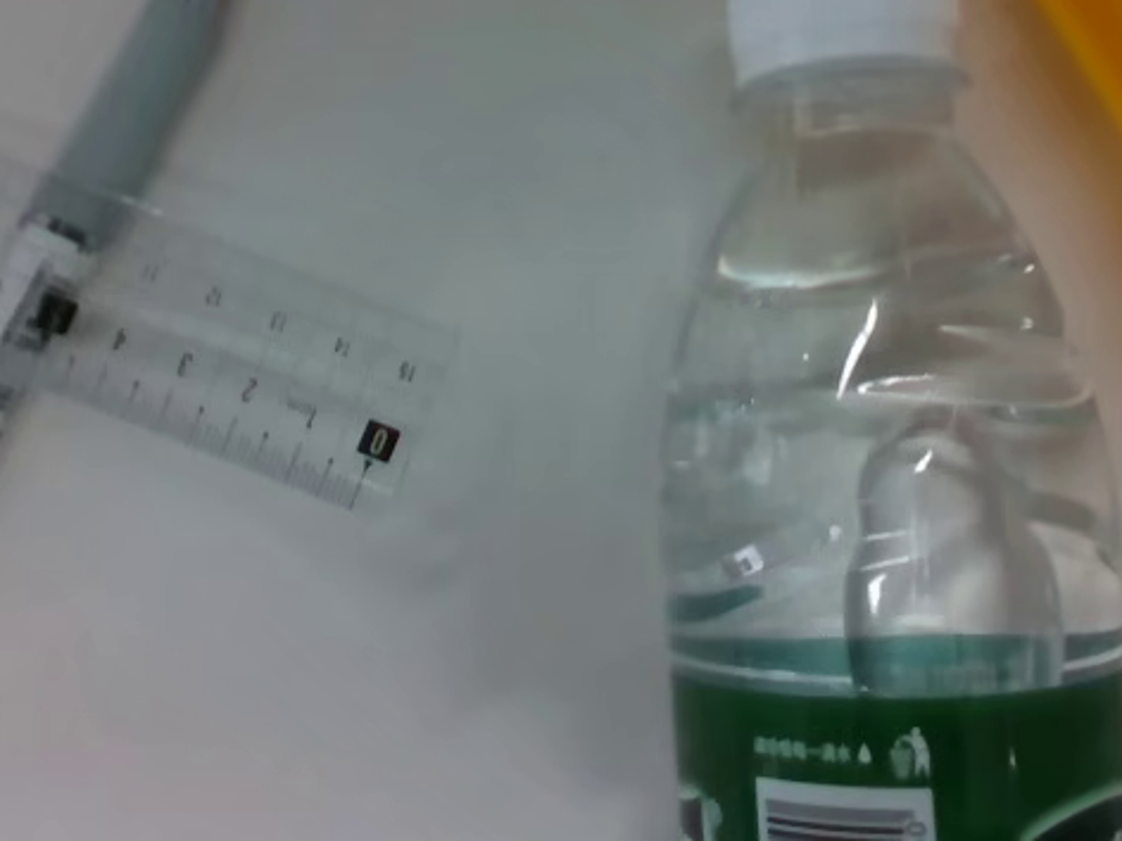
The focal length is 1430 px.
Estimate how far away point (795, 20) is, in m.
0.19
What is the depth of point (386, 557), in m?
0.22
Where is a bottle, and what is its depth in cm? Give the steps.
Location: (885, 485)
Edges: (663, 411), (1083, 382)
Apparent span = √((1083 - 663)² + (411 - 382)²) = 421 px
Actual span ≈ 5.8 cm
Depth = focal length × actual span / apparent span = 1430 × 5.8 / 421 = 19.7 cm
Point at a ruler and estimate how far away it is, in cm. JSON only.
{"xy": [160, 331], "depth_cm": 21.3}
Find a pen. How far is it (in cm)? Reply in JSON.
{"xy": [112, 141], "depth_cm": 21.5}
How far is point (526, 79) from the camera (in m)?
0.23
